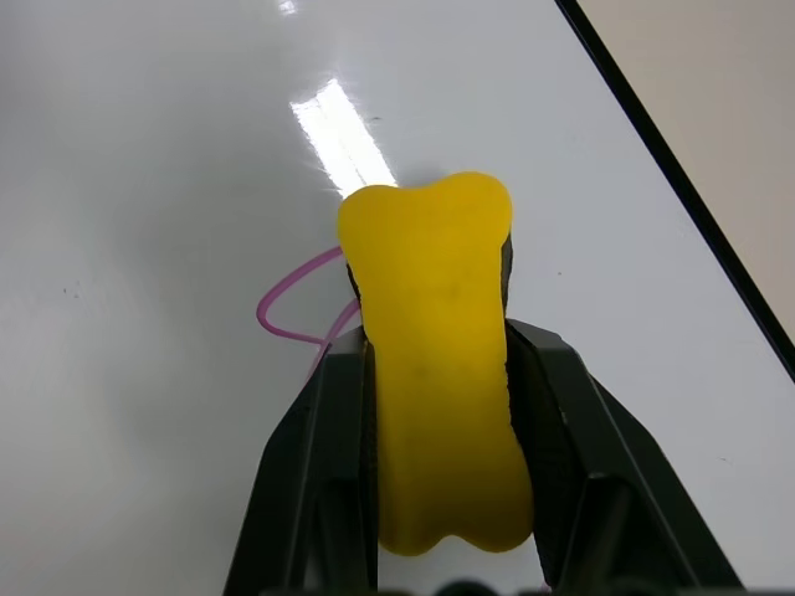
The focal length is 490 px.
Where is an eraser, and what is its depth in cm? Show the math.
Pixel: (437, 374)
Edge pixels: (423, 187), (447, 535)
Span in pixels = sqrt((447 - 423)**2 + (535 - 187)**2) = 349 px
Actual span ~ 6.1 cm
Distance from the camera = focal length * actual span / span in pixels = 490 * 6.1 / 349 = 8.6 cm
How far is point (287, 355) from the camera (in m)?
0.123
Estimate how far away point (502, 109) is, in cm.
13.0
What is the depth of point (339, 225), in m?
0.093
